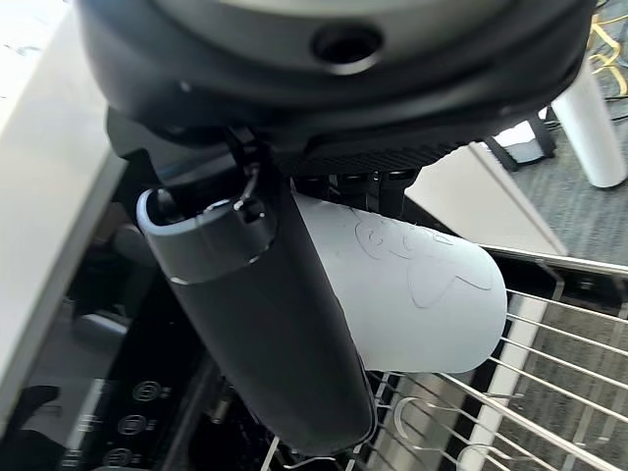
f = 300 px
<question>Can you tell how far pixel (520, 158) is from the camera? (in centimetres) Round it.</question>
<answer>Approximately 71 centimetres.</answer>
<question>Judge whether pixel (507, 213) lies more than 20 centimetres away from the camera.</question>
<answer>yes</answer>
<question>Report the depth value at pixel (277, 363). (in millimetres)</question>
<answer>The depth is 74 millimetres.</answer>
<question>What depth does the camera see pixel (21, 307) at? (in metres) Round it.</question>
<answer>The camera is 0.15 metres from pixel (21, 307).</answer>
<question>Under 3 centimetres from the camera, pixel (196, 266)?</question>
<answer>no</answer>
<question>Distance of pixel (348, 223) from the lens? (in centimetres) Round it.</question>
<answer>It's 11 centimetres away.</answer>
